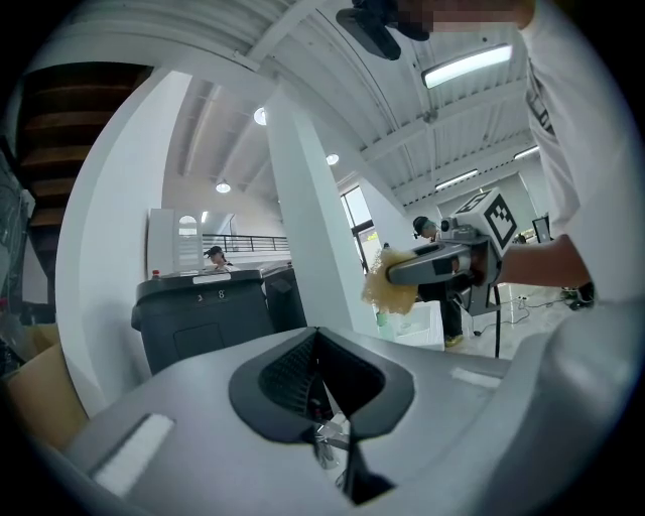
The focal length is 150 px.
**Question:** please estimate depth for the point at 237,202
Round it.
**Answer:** ~511 cm

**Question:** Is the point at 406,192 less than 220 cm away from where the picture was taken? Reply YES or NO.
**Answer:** NO

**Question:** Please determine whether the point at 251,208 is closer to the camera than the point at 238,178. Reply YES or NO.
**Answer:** NO

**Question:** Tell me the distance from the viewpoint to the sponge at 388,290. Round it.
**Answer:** ~17 cm

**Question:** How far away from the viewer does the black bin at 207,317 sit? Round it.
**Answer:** ~44 cm

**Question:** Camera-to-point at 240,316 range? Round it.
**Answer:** ~54 cm

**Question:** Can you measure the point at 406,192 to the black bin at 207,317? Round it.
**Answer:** ~460 cm

